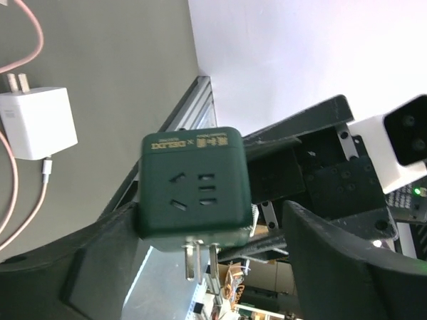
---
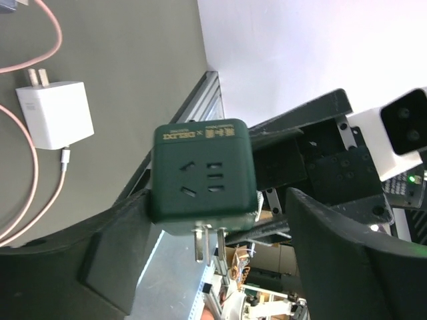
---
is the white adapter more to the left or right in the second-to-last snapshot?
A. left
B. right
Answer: A.
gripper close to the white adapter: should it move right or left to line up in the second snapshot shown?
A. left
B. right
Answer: A.
